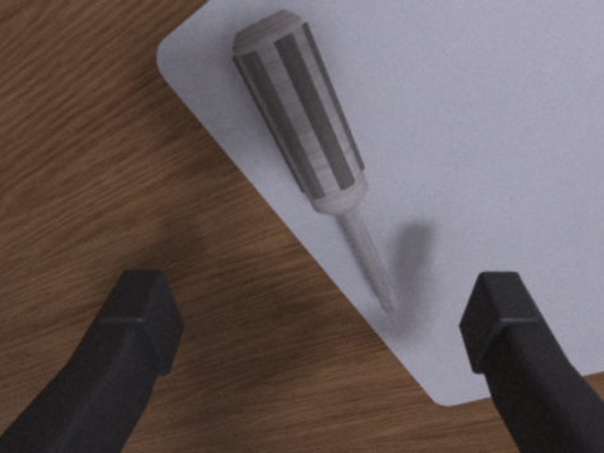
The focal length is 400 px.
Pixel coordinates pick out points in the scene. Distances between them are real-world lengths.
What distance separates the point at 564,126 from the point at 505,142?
0.060 feet

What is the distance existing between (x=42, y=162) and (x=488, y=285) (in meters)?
0.17

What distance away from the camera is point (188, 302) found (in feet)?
0.67

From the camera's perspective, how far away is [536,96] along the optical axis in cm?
11.8

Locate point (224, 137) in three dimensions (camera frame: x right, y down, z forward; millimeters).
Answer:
(-27, -32, 146)

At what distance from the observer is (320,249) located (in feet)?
0.56

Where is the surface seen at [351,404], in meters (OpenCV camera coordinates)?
(0.030, 0.108, 0.239)

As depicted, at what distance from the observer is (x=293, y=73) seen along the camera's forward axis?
10.7 centimetres

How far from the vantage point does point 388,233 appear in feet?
0.52

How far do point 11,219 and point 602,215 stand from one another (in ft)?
0.80

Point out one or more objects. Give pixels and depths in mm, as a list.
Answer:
- screwdriver (310, 128): 115 mm

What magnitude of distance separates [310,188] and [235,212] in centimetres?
5.0

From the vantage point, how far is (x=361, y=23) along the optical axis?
116mm

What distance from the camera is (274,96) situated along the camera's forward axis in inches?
4.35

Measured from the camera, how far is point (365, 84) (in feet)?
0.41
